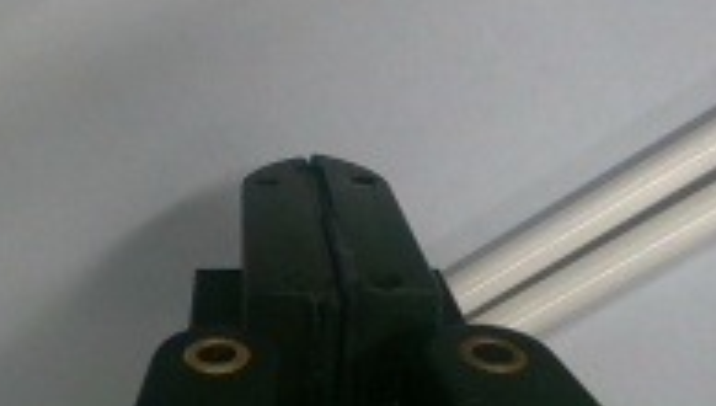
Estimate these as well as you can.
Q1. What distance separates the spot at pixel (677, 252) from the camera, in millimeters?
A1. 125 millimeters

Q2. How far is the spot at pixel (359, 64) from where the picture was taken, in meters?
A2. 0.126 meters

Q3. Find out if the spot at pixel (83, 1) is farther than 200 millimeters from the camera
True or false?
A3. false

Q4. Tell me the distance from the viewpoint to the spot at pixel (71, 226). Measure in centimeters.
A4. 11.0 centimeters

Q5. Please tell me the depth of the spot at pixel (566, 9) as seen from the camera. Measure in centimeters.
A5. 13.5 centimeters

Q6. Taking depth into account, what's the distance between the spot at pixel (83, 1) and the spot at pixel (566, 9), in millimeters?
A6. 78 millimeters

